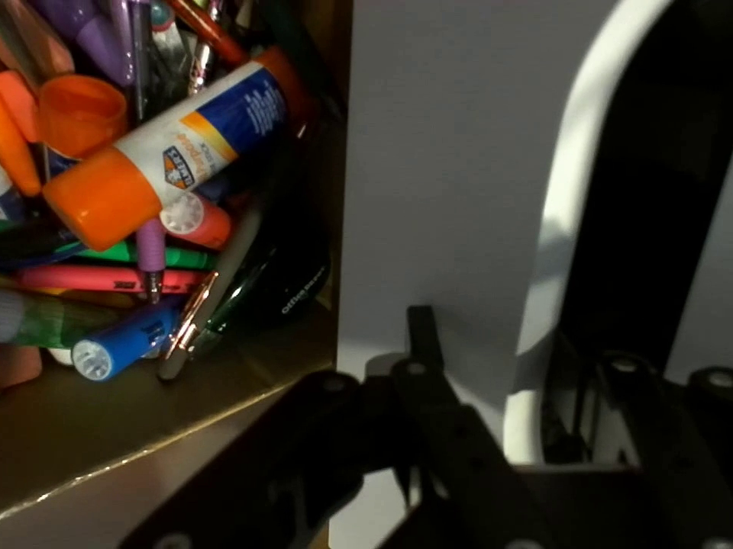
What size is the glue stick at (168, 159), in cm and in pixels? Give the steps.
Real size ≈ 9.7 cm
Opposite edges: (65, 223), (298, 79)
Size in pixels = √((298 - 65)² + (223 - 79)²) = 274 px
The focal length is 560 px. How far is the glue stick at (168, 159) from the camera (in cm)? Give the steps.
Distance from the camera = focal length · real size / size in pixels = 560 · 9.7 / 274 = 19.8 cm
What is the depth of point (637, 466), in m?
0.09
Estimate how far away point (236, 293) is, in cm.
25.2
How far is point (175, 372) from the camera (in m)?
0.25
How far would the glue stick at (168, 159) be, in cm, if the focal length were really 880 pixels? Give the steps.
Distance from the camera = focal length · real size / size in pixels = 880 · 9.7 / 274 = 31.2 cm
